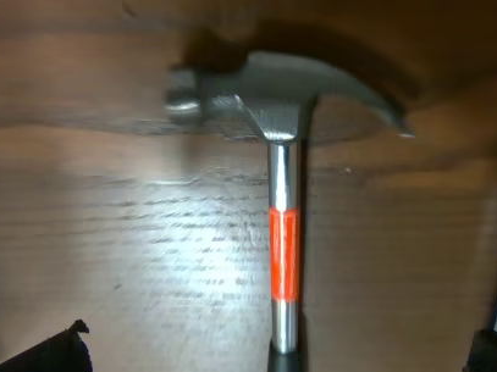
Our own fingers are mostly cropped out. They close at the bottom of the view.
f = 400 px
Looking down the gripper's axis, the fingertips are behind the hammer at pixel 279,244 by 4.1 centimetres.
